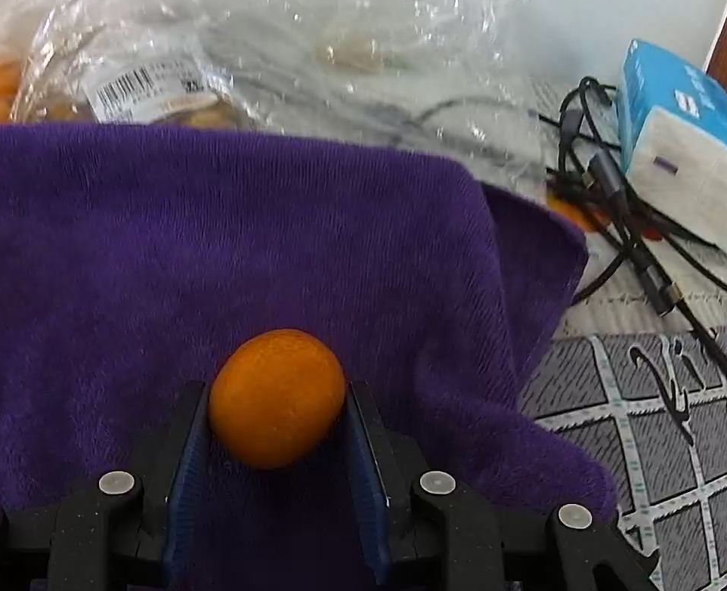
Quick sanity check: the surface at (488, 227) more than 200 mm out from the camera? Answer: Nope.
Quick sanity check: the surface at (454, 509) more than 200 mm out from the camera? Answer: Nope.
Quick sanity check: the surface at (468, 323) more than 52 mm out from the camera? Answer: Yep.
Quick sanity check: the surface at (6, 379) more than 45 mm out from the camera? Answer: Yep.
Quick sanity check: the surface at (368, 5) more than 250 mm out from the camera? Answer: Nope.
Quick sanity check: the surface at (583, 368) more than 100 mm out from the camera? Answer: Yep.
